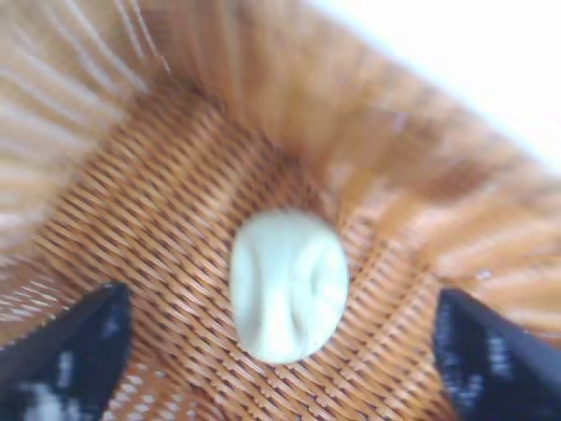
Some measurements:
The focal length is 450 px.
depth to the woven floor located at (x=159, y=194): 238 mm
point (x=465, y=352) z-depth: 102 mm
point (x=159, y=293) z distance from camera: 234 mm
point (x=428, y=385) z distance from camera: 228 mm
